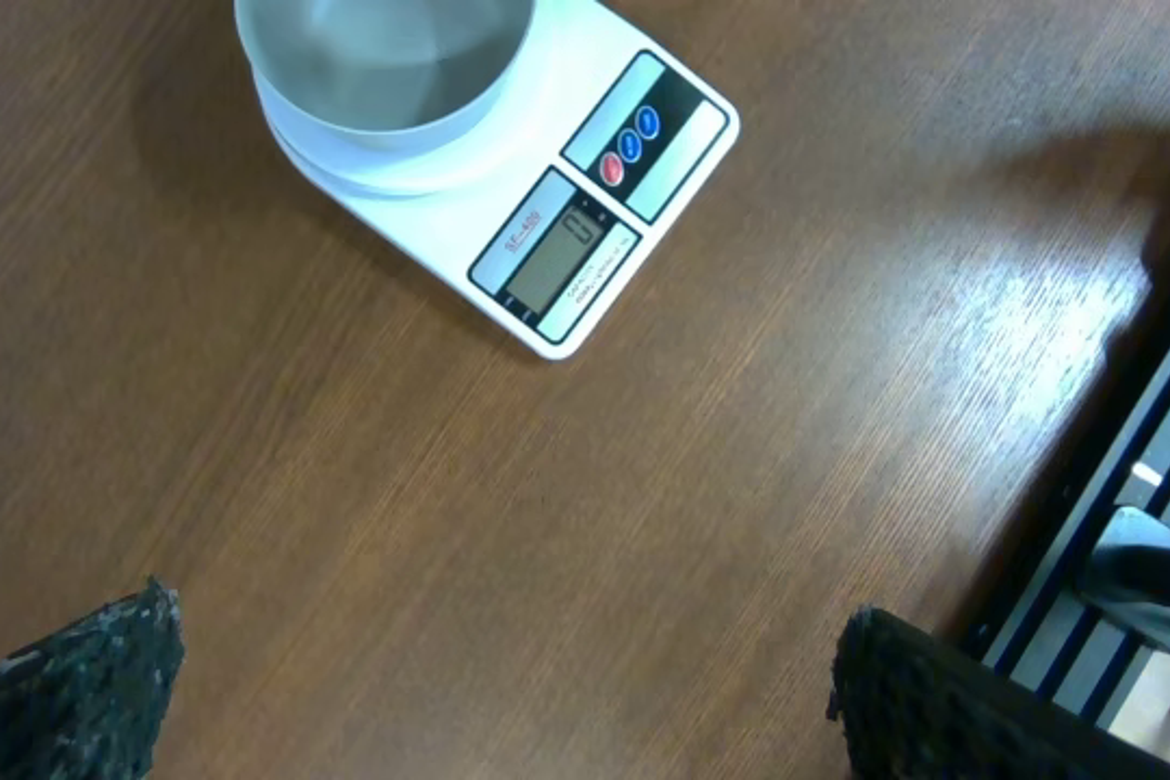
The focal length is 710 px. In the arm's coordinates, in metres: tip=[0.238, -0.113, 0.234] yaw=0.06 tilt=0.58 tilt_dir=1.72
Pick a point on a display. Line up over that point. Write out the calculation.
Display: pixel (568, 241)
Spot straight below the gripper: (544, 521)
Error right in the picture ≈ 0.011 m
Error up in the picture ≈ 0.132 m
Picture right, in the arm's axes = (cos(yaw), sin(yaw)) = (cos(0.06), sin(0.06)) = (0.998, 0.060)
Picture up, in the arm's axes = (-sin(yaw), cos(yaw)) = (-0.060, 0.998)
Move = error right * picture right + error up * picture up = 0.011 * (0.998, 0.060) + 0.132 * (-0.060, 0.998) = (0.003, 0.132) m
Goal = tip + move = (0.238, -0.113) + (0.003, 0.132) = (0.241, 0.019) m
Distance to move = sqrt(0.003^2 + 0.132^2) = 0.132 m
Lined up to begin with (within 0.02 m)? 0.132 >= 0.02, so no
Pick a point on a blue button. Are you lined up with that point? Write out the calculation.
Blue button: pixel (651, 122)
Spot straight below the gripper: (544, 521)
Error right in the picture ≈ 0.050 m
Error up in the picture ≈ 0.190 m
Picture right, in the arm's axes = (cos(yaw), sin(yaw)) = (cos(0.06), sin(0.06)) = (0.998, 0.060)
Picture up, in the arm's axes = (-sin(yaw), cos(yaw)) = (-0.060, 0.998)
Move = error right * picture right + error up * picture up = 0.050 * (0.998, 0.060) + 0.190 * (-0.060, 0.998) = (0.038, 0.193) m
Goal = tip + move = (0.238, -0.113) + (0.038, 0.193) = (0.276, 0.080) m
Distance to move = sqrt(0.038^2 + 0.193^2) = 0.197 m
Lined up (within 0.02 m)? 0.197 >= 0.02, so no
